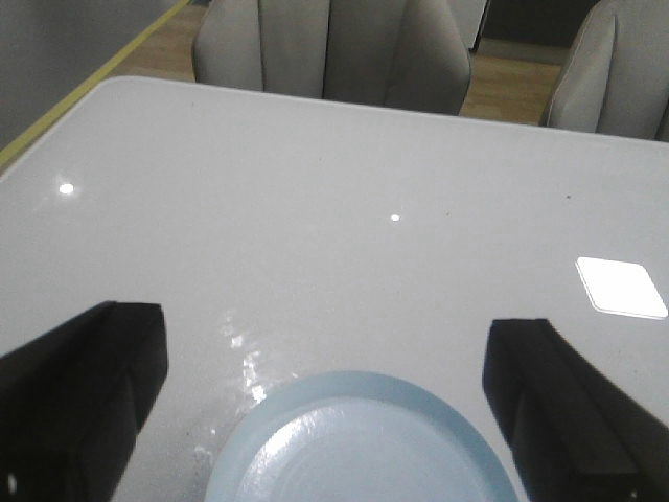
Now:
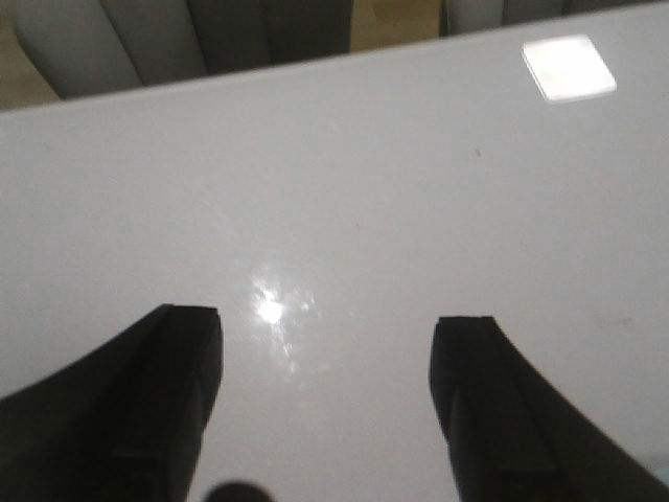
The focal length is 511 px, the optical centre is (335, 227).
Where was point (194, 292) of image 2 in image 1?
[288, 217]
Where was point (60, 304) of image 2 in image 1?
[167, 194]
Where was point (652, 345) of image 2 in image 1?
out of view
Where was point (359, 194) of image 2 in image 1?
[452, 193]
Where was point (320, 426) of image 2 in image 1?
[384, 340]
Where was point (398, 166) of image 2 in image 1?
[491, 185]
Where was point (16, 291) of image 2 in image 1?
[133, 176]
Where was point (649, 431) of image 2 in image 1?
out of view
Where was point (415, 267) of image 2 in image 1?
[497, 253]
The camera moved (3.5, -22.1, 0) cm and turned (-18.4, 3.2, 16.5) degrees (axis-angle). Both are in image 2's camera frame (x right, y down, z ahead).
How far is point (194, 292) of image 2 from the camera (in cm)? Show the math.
In image 1: (288, 217)
Lens distortion: small
With the camera's turn undone = (288, 217) rotated by (18.4, -3.2, -16.5) degrees = (230, 67)
Parallax in y = 67 - 292 = -225 px
Pixels from centre = 67 - 227 = -160 px
Depth = (focal length * move down - pixels from centre * move ahead) / parallax = (511 * (-22.1) - (-160) * 0) / (-225) = (-11293.1 - 0) / (-225) = -11293.1 / (-225) = 50.2 cm
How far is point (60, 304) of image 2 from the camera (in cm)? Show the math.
In image 1: (167, 194)
Lens distortion: small
With the camera's turn undone = (167, 194) rotated by (18.4, -3.2, -16.5) degrees = (96, 79)
Parallax in y = 79 - 304 = -225 px
Pixels from centre = 79 - 227 = -148 px
Depth = (focal length * move down - pixels from centre * move ahead) / parallax = (511 * (-22.1) - (-148) * 0) / (-225) = (-11293.1 - 0) / (-225) = -11293.1 / (-225) = 50.2 cm
